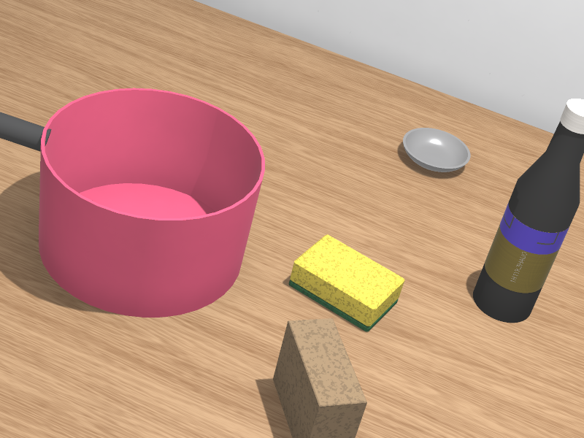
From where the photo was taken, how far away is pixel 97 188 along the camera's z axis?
3.572 feet

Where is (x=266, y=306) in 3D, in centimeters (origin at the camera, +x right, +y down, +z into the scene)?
(-2.4, 8.1, 100.7)

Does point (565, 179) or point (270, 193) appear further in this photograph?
point (270, 193)

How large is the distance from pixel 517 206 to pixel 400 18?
43.8 centimetres

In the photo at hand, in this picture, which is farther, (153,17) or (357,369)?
(153,17)

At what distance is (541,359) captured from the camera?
3.351 feet

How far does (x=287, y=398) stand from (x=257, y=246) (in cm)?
21.6

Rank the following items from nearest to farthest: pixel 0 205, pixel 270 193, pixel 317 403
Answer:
pixel 317 403 < pixel 0 205 < pixel 270 193

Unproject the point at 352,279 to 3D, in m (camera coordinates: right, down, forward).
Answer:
(0.056, 0.056, 1.011)

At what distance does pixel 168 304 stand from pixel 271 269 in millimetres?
129

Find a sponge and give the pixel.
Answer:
[346, 282]

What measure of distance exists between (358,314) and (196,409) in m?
0.188

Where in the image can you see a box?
[317,382]

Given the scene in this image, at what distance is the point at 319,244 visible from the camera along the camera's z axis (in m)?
1.042

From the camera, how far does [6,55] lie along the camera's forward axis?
125.6cm

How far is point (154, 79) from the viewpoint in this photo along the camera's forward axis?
50.22 inches

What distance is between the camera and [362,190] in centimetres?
117.9

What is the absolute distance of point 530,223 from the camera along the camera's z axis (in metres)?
0.982

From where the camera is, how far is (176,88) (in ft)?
4.162
